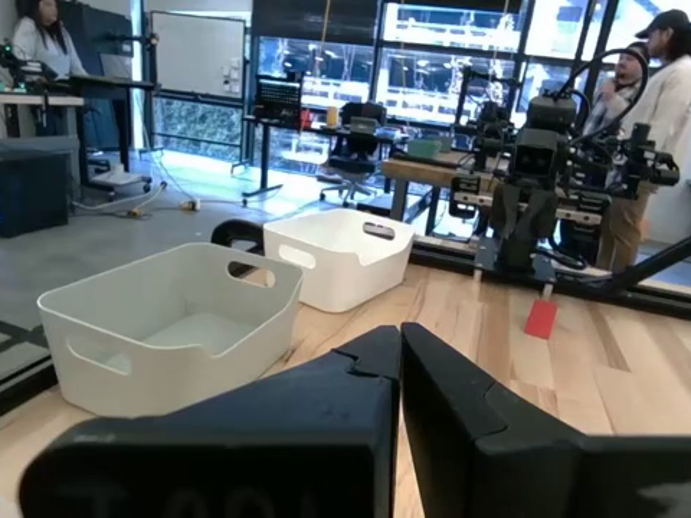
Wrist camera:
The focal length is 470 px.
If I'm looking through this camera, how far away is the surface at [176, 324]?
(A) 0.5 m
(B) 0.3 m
(A) 0.5 m
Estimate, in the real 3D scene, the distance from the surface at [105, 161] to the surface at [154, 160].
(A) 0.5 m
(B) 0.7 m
(B) 0.7 m
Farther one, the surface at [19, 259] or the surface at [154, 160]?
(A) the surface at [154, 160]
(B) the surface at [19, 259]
(A) the surface at [154, 160]
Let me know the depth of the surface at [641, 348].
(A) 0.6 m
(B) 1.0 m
(A) 0.6 m
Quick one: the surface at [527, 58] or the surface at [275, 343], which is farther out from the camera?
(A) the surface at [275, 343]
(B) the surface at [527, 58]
(B) the surface at [527, 58]
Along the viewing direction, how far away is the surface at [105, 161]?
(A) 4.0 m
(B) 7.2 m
(A) 4.0 m
